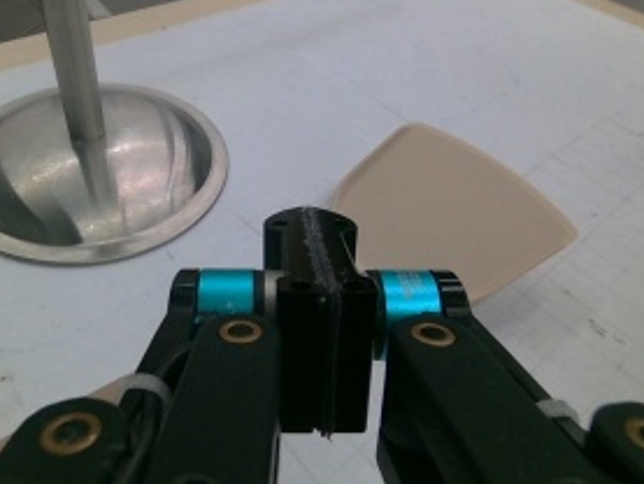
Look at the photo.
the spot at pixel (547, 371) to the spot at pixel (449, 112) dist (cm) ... 19.3
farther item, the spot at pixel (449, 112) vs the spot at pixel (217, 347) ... spot at pixel (449, 112)
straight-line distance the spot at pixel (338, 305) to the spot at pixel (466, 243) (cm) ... 18.2
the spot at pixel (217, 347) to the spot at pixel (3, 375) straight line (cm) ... 16.3
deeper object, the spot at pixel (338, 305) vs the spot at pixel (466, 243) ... spot at pixel (466, 243)
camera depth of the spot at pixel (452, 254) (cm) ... 24.2
